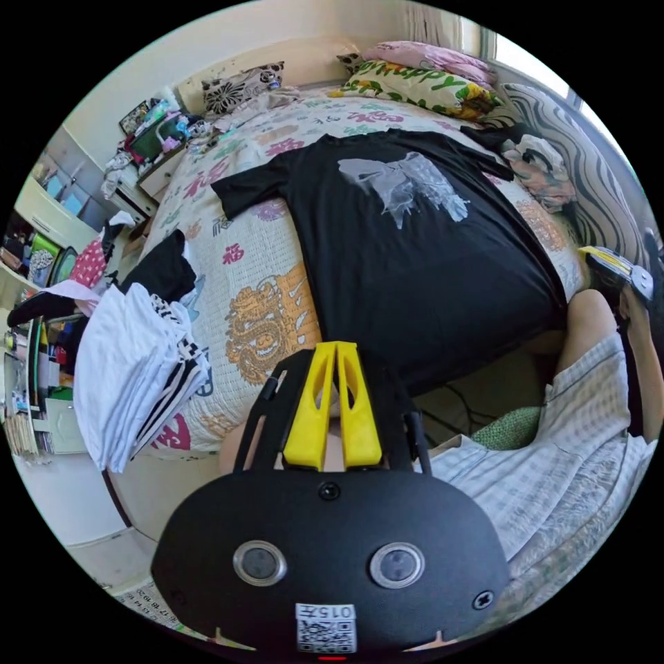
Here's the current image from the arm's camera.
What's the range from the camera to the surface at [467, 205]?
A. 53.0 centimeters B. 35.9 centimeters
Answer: B. 35.9 centimeters
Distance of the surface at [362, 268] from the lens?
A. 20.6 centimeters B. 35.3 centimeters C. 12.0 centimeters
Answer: B. 35.3 centimeters
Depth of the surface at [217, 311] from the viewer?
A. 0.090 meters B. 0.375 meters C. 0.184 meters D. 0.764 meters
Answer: B. 0.375 meters
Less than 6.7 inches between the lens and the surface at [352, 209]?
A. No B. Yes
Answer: A. No
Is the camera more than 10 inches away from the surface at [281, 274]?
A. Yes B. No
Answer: A. Yes
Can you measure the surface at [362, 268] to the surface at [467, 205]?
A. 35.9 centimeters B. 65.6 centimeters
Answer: A. 35.9 centimeters
